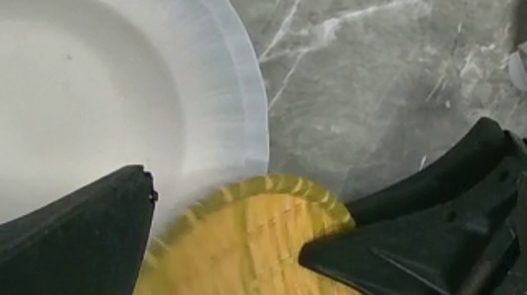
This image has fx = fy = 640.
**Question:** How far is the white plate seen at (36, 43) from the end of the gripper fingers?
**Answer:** 17.5 cm

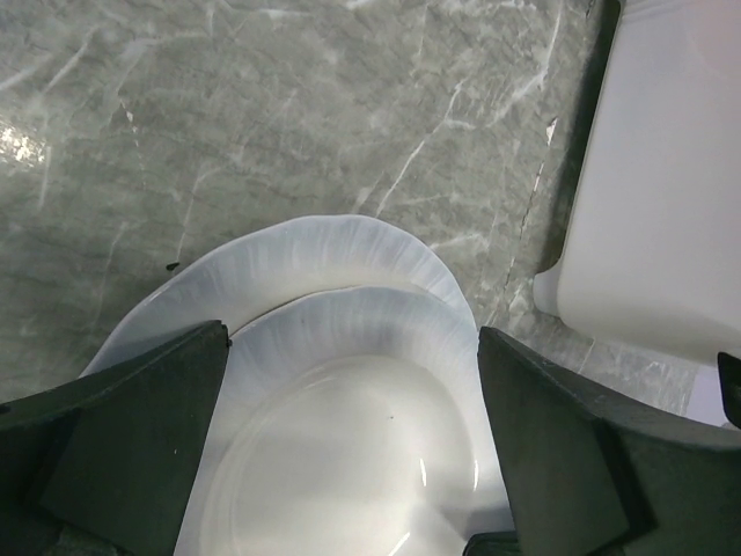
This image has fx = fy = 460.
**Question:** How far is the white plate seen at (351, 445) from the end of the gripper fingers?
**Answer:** 10.3 cm

